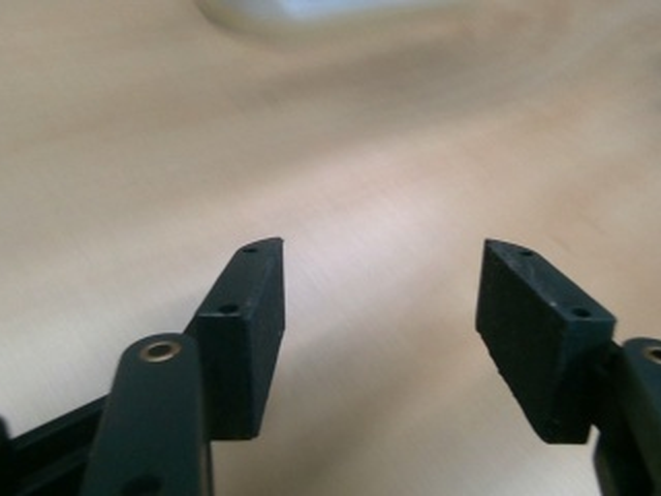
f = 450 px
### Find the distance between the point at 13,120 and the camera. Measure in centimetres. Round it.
15 centimetres

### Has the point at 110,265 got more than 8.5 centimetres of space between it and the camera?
yep

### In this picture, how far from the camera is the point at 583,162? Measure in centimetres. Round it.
20 centimetres

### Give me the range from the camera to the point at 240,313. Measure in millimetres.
72 millimetres

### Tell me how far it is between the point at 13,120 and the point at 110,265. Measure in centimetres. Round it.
7 centimetres

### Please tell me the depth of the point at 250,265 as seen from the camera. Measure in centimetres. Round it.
9 centimetres

